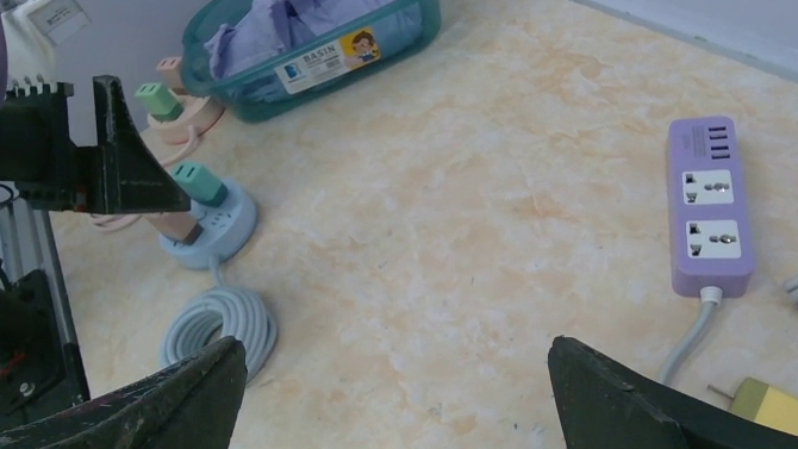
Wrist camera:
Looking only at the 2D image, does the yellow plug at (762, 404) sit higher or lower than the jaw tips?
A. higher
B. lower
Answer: B. lower
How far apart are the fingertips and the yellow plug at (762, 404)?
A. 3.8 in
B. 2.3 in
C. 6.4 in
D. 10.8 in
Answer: D. 10.8 in
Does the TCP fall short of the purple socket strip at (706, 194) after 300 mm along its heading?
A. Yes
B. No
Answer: B. No
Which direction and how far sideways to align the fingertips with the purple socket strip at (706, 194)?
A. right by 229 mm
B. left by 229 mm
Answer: A. right by 229 mm
